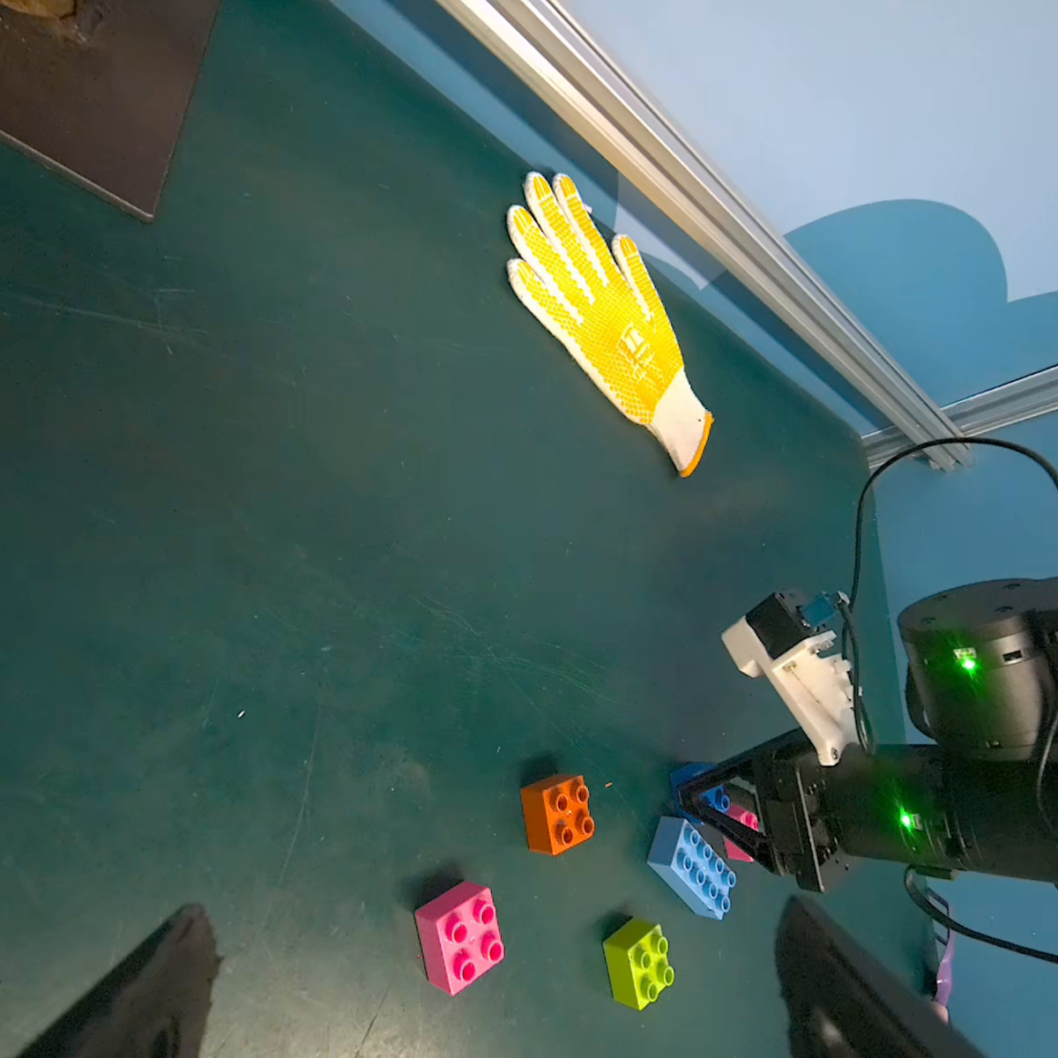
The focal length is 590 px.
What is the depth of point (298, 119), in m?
0.307
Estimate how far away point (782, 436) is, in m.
0.596
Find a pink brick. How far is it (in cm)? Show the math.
Location: (456, 920)
Edge pixels: (421, 946), (499, 929)
Apparent size = sqrt((499 - 421)^2 + (946 - 929)^2) = 80 px
Actual size ≈ 3.6 cm
Depth = focal length * actual size / apparent size = 590 * 3.6 / 80 = 26.6 cm
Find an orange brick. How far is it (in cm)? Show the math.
Location: (555, 799)
Edge pixels: (524, 820), (588, 809)
Apparent size = sqrt((588 - 524)^2 + (820 - 809)^2) = 65 px
Actual size ≈ 3.5 cm
Depth = focal length * actual size / apparent size = 590 * 3.5 / 65 = 31.8 cm
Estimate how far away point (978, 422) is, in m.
0.689
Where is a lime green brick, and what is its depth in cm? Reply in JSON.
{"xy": [638, 949], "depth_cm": 33.1}
